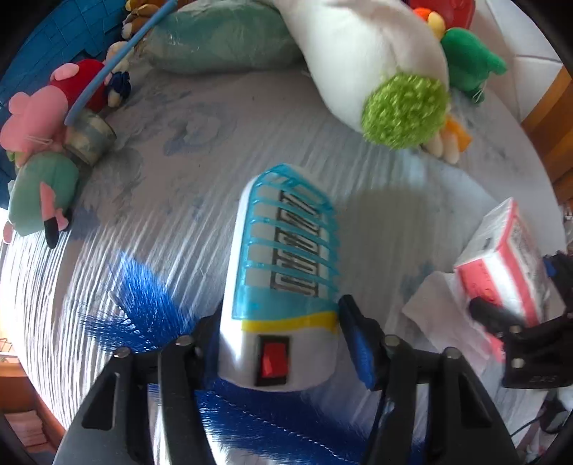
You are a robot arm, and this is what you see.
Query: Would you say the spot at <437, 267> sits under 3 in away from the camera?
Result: No
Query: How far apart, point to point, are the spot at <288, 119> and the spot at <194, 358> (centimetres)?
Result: Roughly 19.2 cm
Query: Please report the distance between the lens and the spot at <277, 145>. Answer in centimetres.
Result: Roughly 16.8 cm
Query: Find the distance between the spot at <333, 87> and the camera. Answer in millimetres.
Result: Roughly 107 mm
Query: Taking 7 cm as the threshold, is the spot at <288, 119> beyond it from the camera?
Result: Yes
